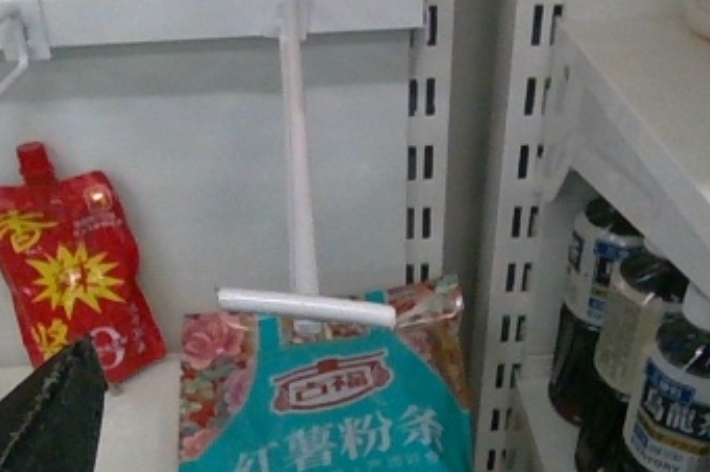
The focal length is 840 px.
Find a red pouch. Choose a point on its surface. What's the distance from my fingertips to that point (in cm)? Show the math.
Where the fingertips would meet: pixel (442, 379), depth ≈ 10.0 cm
Red pouch: pixel (59, 231), depth ≈ 53.9 cm
Forward = object depth - fingertip depth = 53.9 - 10.0 = 43.9 cm
Right of the fingertips ≈ -20.8 cm
Down from the fingertips ≈ 0.4 cm
Distance = √(forward² + right² + down²) = √(43.9² + (-20.8)² + 0.4²) = 48.6 cm
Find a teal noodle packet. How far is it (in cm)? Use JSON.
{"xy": [327, 443], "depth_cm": 47.4}
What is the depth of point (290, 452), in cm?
47.6
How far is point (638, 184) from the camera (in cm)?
40.1
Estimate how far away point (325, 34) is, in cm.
50.9
